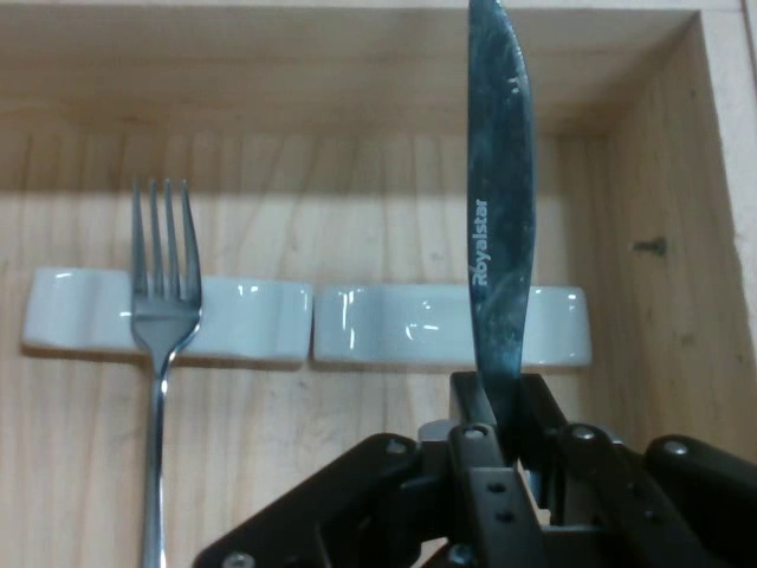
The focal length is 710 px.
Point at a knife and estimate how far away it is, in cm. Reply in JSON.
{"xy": [496, 225], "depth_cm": 17.4}
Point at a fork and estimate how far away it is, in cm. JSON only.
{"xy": [165, 308], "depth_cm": 29.0}
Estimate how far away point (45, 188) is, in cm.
31.9
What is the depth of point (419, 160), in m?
0.329
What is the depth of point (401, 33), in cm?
25.8
